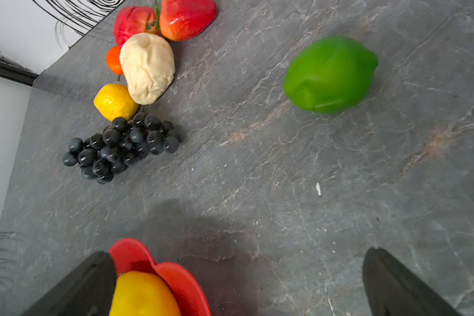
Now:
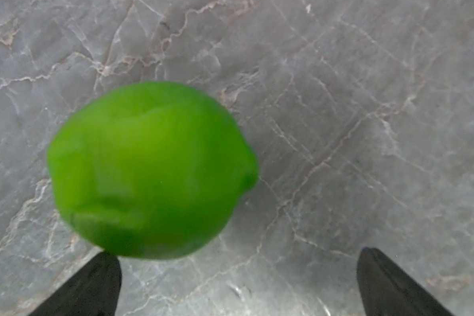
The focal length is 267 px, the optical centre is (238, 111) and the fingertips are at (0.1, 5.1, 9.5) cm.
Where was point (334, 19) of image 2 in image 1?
out of view
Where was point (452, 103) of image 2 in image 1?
out of view
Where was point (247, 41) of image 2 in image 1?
out of view
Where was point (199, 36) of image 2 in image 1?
out of view
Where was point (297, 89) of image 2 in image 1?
[410, 9]
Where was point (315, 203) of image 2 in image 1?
[418, 63]
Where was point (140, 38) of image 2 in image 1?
[325, 1]
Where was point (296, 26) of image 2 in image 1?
out of view
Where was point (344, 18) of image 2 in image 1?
out of view
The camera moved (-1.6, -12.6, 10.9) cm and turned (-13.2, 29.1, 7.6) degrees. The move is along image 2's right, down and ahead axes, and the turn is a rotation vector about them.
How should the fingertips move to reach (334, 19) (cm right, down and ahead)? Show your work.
Match in image 1: out of view, so can't triangulate
Depth by eye ≈ 10.9 cm
Right of the camera ≈ 3.9 cm
Down from the camera ≈ -3.5 cm
From the fingertips = (right, down, depth) − fingertips = (3.9, -3.5, 10.9) − (0.1, 5.1, 9.5) = (3.8, -8.6, 1.4) cm
Between the fingers? no
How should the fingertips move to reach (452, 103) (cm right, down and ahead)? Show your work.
Match in image 1: out of view, so can't triangulate
Depth by eye ≈ 10.2 cm
Right of the camera = (x − centre x) × depth / focal length = (452 − 238) × 10.2 / 267 = 8.2 cm
Down from the camera = (y − centre y) × depth / focal length = (103 − 111) × 10.2 / 267 = -0.3 cm
From the fingertips = (right, down, depth) − fingertips = (8.2, -0.3, 10.2) − (0.1, 5.1, 9.5) = (8.1, -5.4, 0.7) cm
Between the fingers? no
